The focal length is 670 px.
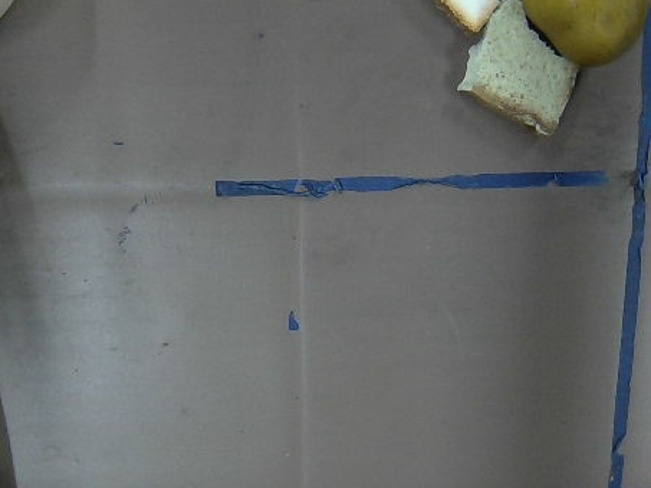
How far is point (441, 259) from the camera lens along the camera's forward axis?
47.1 cm

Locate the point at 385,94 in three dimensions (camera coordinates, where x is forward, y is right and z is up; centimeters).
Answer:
(45.4, 4.0, 9.9)

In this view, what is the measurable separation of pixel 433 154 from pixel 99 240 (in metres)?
0.236

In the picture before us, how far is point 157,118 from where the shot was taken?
0.447 metres

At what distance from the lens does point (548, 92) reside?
0.440 m

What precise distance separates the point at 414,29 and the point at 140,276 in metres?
0.248

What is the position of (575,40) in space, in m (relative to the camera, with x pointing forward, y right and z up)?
(0.414, 0.149, 0.121)

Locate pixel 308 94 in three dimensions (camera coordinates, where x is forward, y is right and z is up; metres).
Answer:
(0.451, -0.012, 0.099)

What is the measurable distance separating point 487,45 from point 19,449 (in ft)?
1.415

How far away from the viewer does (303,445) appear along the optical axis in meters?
0.485

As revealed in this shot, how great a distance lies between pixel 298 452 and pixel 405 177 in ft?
0.704

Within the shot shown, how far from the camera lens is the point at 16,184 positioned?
1.470ft

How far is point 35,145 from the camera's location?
445 mm

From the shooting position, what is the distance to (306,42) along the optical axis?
0.446 metres

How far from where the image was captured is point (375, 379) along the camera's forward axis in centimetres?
48.1

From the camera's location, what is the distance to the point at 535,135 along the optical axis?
46.3 centimetres

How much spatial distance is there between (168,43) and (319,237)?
0.531 feet

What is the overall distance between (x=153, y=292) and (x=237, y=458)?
139 mm
